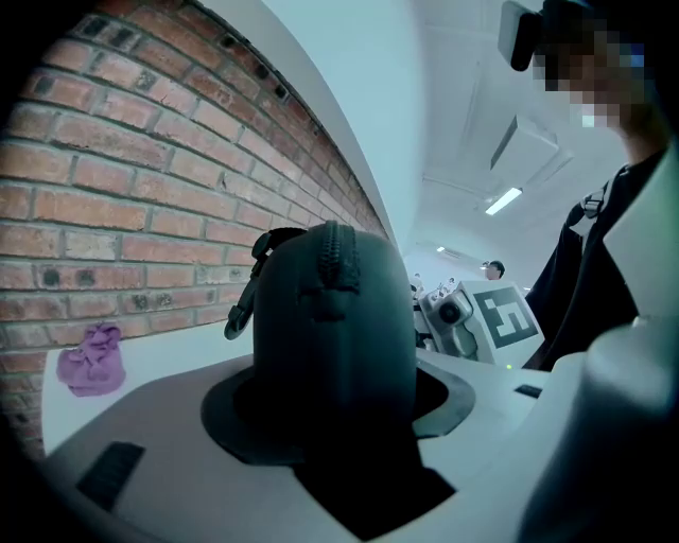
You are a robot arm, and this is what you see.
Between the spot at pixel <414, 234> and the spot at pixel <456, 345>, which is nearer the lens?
spot at pixel <456, 345>
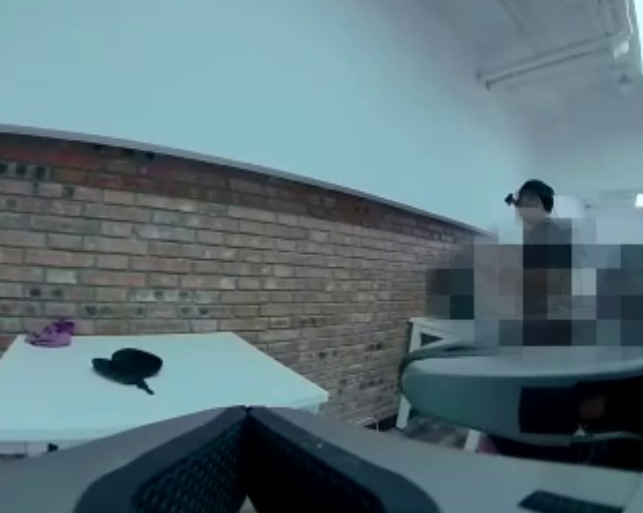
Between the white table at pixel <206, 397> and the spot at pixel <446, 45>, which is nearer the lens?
white table at pixel <206, 397>
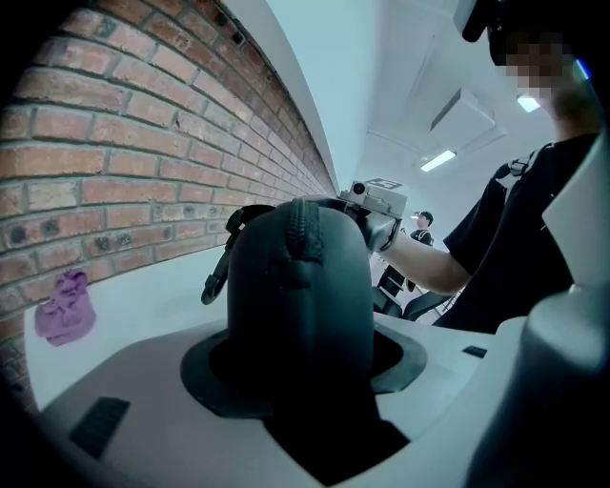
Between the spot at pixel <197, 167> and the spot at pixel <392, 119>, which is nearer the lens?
spot at pixel <197, 167>
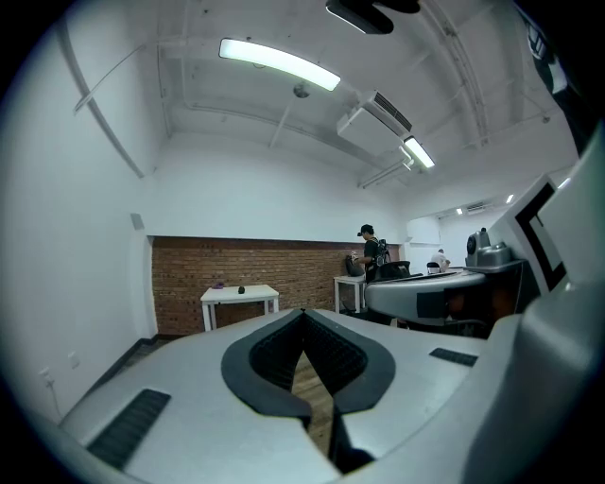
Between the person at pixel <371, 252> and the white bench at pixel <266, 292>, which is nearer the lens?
white bench
